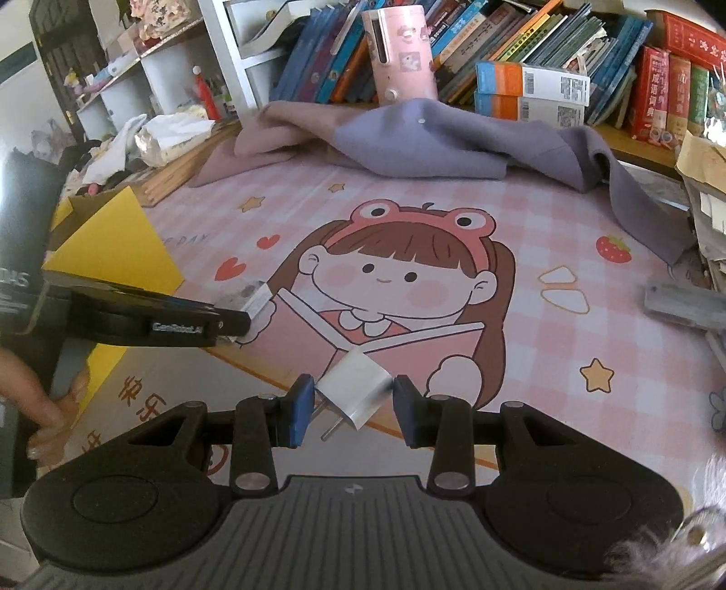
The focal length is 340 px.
checking depth order, the white plug adapter at 356,395 or the pink cylinder at 401,55 nearer the camera?
Answer: the white plug adapter
Find the distance between the point at 508,409 and the camera.
Answer: 9 cm
What's the spatial distance between the pink cylinder at 401,55 and the point at 508,409?
Answer: 42 cm
Work out how far the point at 486,240 is from the camera's viewpoint.
Answer: 27 cm
What's the camera's distance to the point at 320,325?
Answer: 25 cm
